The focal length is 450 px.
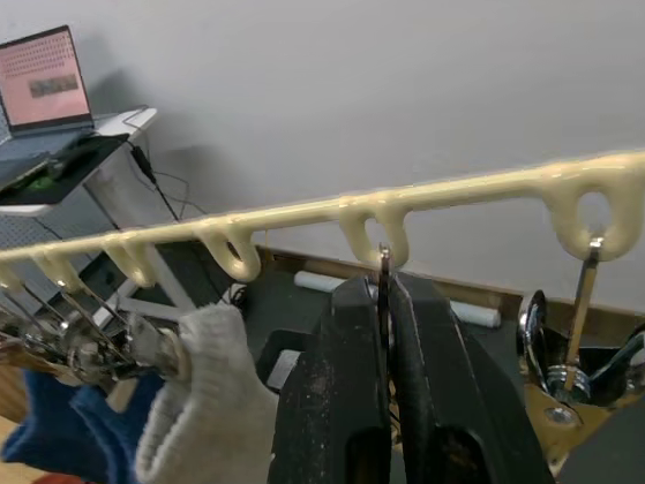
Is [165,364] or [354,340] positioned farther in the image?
[165,364]

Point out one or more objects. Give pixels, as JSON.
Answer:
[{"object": "hanger bar", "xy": [478, 190]}]

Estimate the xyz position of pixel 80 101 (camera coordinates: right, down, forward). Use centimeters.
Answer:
(-56.3, -32.6, 105.5)

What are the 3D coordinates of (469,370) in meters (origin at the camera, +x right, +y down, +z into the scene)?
(0.022, 0.019, 0.066)

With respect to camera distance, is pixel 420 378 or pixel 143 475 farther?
pixel 143 475

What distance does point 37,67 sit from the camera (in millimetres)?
1077

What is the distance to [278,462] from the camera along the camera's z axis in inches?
2.37

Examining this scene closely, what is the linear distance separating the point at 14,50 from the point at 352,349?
1350 mm

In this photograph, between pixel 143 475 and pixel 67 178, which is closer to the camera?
pixel 143 475

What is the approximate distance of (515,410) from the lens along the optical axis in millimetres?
62

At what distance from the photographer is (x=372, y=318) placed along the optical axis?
3.07 inches

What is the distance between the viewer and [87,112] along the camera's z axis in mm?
1055

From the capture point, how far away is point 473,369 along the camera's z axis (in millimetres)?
67

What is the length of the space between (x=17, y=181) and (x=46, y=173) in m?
0.058

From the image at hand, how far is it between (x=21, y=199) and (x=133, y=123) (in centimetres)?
27.3

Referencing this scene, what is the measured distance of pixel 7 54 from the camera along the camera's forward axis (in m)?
1.103

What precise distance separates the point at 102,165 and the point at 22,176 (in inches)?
6.91

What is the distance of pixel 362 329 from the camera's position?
7.5 centimetres
